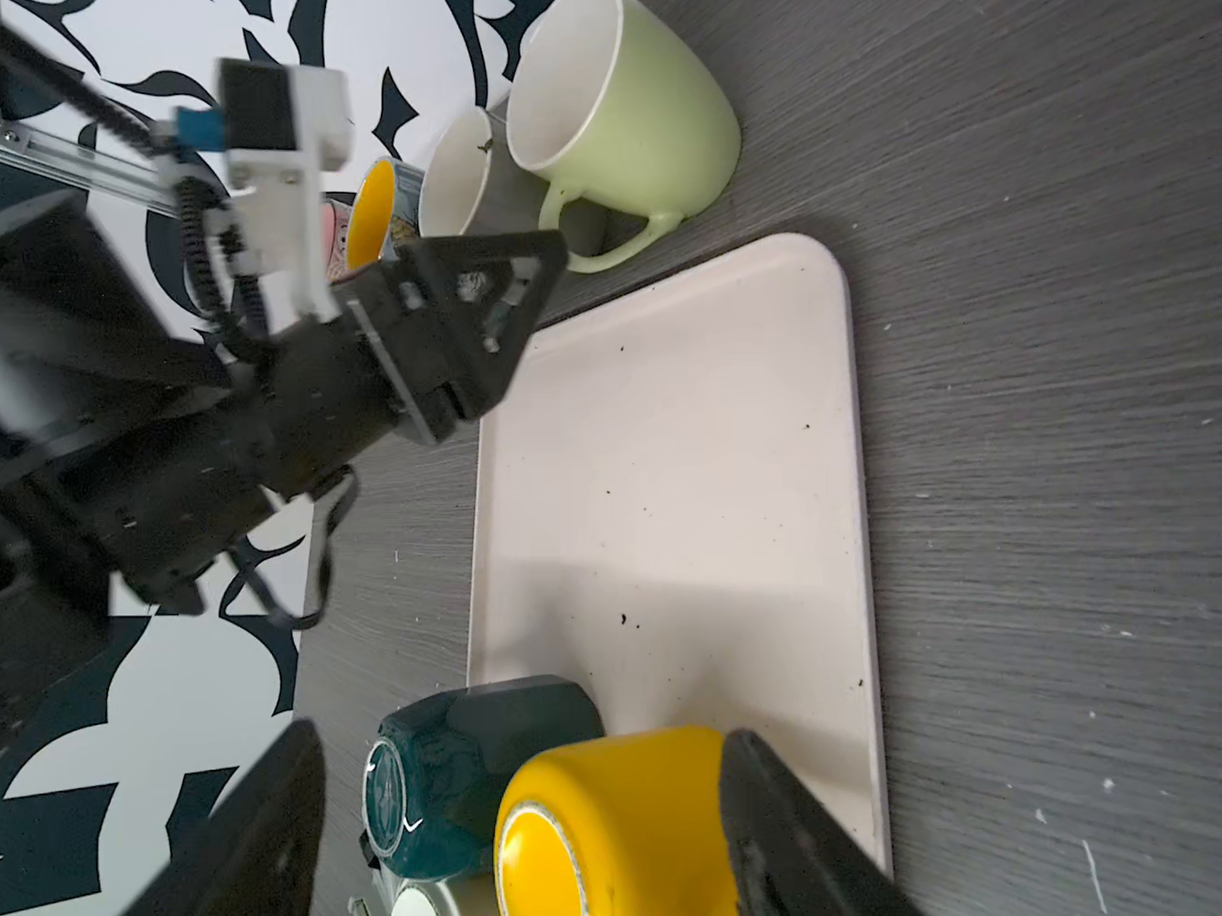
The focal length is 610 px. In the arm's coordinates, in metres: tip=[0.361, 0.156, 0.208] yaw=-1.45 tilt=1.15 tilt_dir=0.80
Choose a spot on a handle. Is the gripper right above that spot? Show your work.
Handle: pixel (563, 194)
Where the gripper would land: (1013, 697)
Error right in the picture ≈ -0.107 m
Error up in the picture ≈ 0.202 m
Picture right, in the arm's axes = (cos(yaw), sin(yaw)) = (cos(-1.45), sin(-1.45)) = (0.121, -0.993)
Picture up, in the arm's axes = (-sin(yaw), cos(yaw)) = (0.993, 0.121)
Move = error right · picture right + error up · picture up = -0.107 · (0.121, -0.993) + 0.202 · (0.993, 0.121) = (0.188, 0.131) m
New position = tip + move = (0.361, 0.156) + (0.188, 0.131) = (0.549, 0.287) m
Distance to move = √(0.188² + 0.131²) = 0.229 m
Lined up (within 0.02 m)? 0.229 ≥ 0.02, so no
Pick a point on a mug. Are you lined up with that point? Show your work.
Mug: pixel (617, 114)
Where the gripper would land: (1013, 697)
Error right in the picture ≈ -0.068 m
Error up in the picture ≈ 0.218 m
Picture right, in the arm's axes = (cos(yaw), sin(yaw)) = (cos(-1.45), sin(-1.45)) = (0.121, -0.993)
Picture up, in the arm's axes = (-sin(yaw), cos(yaw)) = (0.993, 0.121)
Move = error right · picture right + error up · picture up = -0.068 · (0.121, -0.993) + 0.218 · (0.993, 0.121) = (0.208, 0.094) m
New position = tip + move = (0.361, 0.156) + (0.208, 0.094) = (0.569, 0.250) m
Distance to move = √(0.208² + 0.094²) = 0.228 m
Lined up (within 0.02 m)? 0.228 ≥ 0.02, so no
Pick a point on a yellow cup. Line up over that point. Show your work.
Yellow cup: pixel (611, 856)
Where the gripper would land: (1013, 697)
Error right in the picture ≈ -0.091 m
Error up in the picture ≈ -0.048 m
Picture right, in the arm's axes = (cos(yaw), sin(yaw)) = (cos(-1.45), sin(-1.45)) = (0.121, -0.993)
Picture up, in the arm's axes = (-sin(yaw), cos(yaw)) = (0.993, 0.121)
Move = error right · picture right + error up · picture up = -0.091 · (0.121, -0.993) + (-0.048) · (0.993, 0.121) = (-0.059, 0.085) m
New position = tip + move = (0.361, 0.156) + (-0.059, 0.085) = (0.302, 0.241) m
Distance to move = √((-0.059)² + 0.085²) = 0.103 m
Lined up already (within 0.02 m)? 0.103 ≥ 0.02, so no
